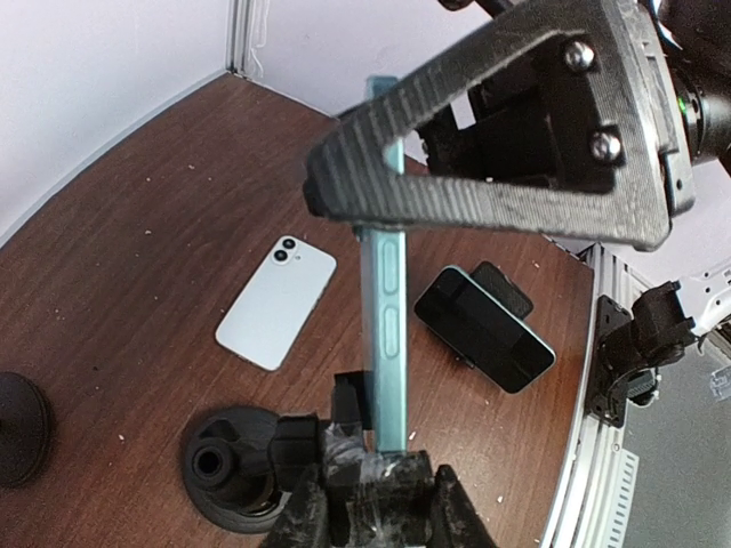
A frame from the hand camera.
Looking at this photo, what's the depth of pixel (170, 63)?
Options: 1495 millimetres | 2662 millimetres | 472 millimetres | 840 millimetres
472 millimetres
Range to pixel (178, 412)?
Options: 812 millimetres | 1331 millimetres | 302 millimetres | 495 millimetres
302 millimetres
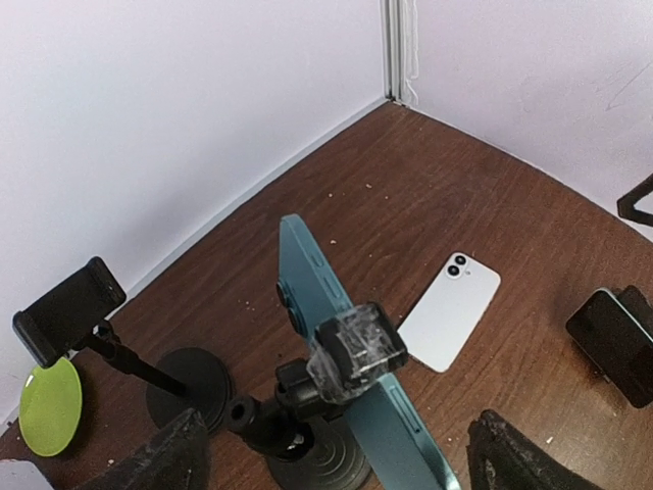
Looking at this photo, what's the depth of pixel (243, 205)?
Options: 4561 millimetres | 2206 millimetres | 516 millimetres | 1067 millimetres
516 millimetres
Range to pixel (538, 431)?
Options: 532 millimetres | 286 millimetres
286 millimetres
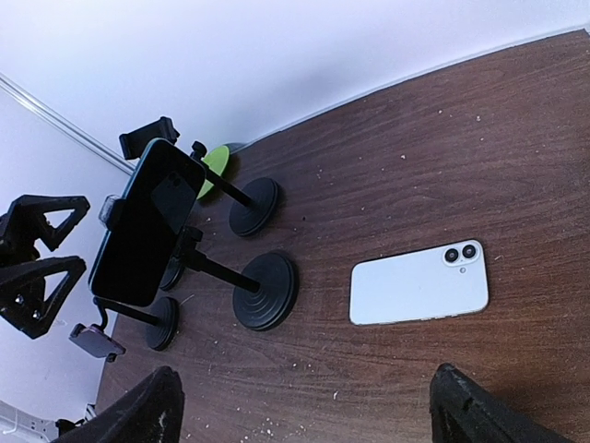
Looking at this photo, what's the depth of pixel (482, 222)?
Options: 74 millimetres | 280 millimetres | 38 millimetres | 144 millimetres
280 millimetres
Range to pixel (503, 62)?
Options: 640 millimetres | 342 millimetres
342 millimetres
